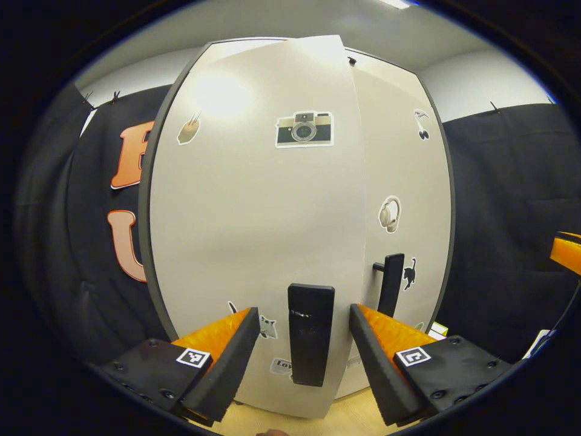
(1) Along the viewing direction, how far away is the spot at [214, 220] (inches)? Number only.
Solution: 6.8
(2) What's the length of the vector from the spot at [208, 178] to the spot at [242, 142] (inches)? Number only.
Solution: 2.0
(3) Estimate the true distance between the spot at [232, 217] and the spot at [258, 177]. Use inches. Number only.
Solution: 1.8
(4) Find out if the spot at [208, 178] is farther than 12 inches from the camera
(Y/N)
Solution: N.
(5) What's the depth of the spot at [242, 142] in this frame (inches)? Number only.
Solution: 6.6
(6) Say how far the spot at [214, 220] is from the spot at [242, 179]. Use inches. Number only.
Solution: 2.0
